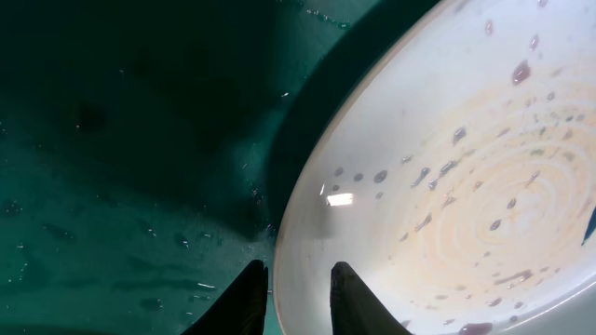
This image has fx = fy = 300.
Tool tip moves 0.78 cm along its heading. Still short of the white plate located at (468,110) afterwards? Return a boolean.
True

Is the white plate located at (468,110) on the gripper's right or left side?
Right!

